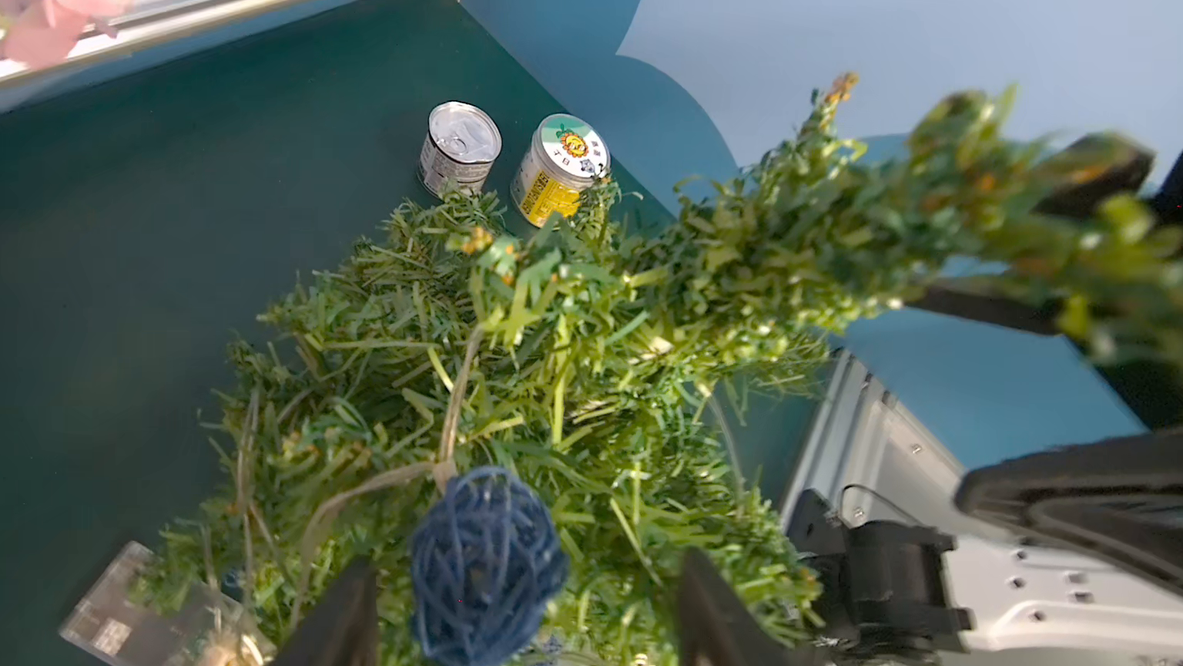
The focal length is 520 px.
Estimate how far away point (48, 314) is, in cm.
35.8
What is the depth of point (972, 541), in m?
0.38
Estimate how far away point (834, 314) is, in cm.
8.3
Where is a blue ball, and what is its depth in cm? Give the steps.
Pixel: (484, 566)
Edges: (413, 534), (545, 610)
Apparent size = sqrt((545 - 413)**2 + (610 - 534)**2) = 152 px
Physical size ~ 2.6 cm
Distance = focal length * physical size / apparent size = 520 * 2.6 / 152 = 8.9 cm
